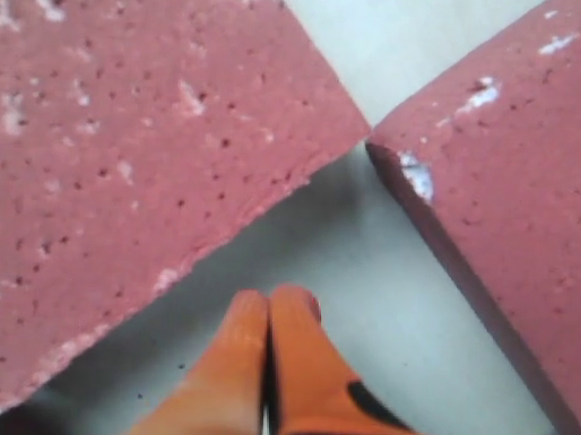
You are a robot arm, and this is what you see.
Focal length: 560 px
Question: the depth at point <327, 233> (cm)? Return JSON.
Answer: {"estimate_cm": 15.9}

Question: Let me know the depth of point <415, 118>. (Unit: cm) Return JSON.
Answer: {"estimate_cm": 11.6}

Question: Depth order question: does point <474, 185> come after point <509, 5> going away from the camera? Return JSON.
Answer: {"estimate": false}

Question: distance from camera to point <374, 45> (cm)? Return JSON.
Answer: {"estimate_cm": 14.8}

Question: Checking: how far is point <285, 162> from my camera right now (cm)? Return JSON.
Answer: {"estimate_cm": 10.5}

